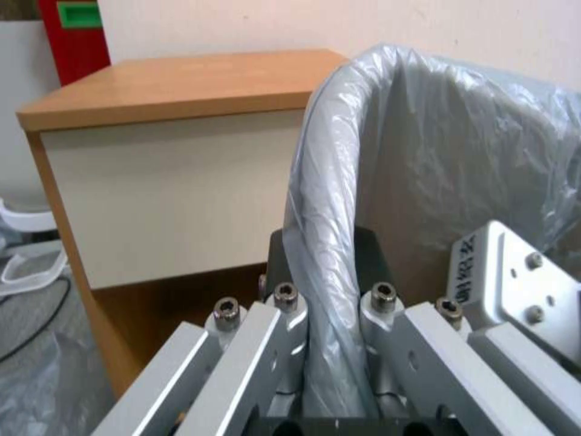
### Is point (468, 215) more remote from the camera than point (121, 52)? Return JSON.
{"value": false}

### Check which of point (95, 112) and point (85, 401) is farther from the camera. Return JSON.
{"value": "point (85, 401)"}

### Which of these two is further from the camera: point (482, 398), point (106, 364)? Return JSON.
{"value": "point (106, 364)"}

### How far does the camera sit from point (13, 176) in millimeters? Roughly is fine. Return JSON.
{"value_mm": 801}

